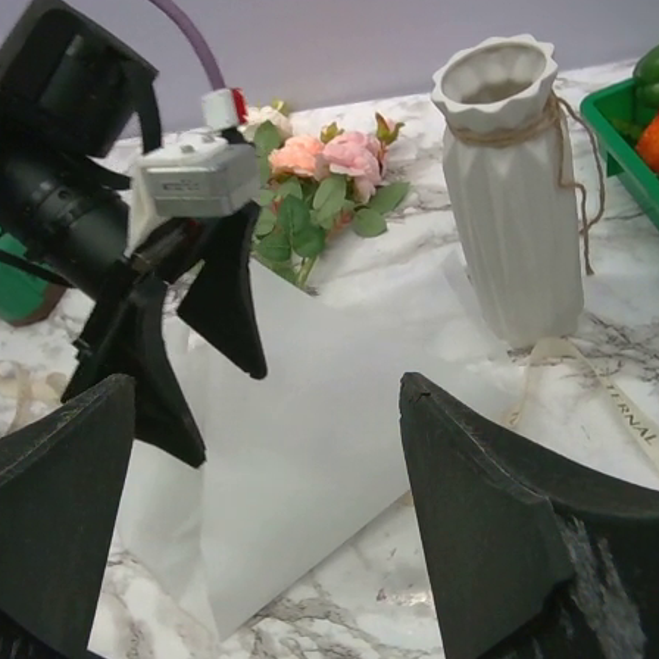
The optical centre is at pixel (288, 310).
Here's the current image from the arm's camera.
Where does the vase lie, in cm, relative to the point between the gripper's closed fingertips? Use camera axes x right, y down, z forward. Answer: (13.4, -11.3, 18.4)
